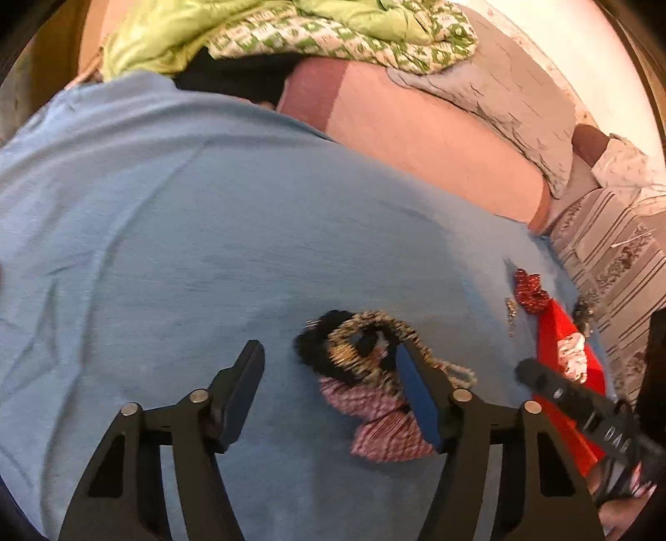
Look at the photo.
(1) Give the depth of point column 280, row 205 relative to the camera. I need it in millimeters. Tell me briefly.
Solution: Point column 280, row 205 sits about 245 mm away.
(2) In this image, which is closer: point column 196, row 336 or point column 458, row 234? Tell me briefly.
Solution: It looks like point column 196, row 336 is nearer.
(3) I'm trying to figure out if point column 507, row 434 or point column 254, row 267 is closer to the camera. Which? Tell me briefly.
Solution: It looks like point column 507, row 434 is nearer.
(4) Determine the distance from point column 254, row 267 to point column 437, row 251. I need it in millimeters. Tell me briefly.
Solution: Somewhere around 226 mm.
